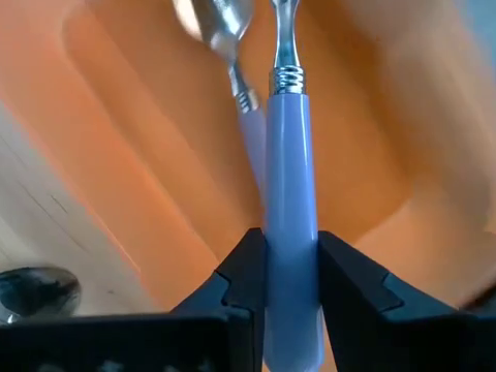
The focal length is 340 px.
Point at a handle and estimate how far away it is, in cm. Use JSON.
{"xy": [293, 324], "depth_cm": 8.9}
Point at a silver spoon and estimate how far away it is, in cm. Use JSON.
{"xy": [29, 292], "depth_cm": 15.5}
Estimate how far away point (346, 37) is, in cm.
15.5
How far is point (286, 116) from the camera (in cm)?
9.8
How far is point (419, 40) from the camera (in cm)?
12.4
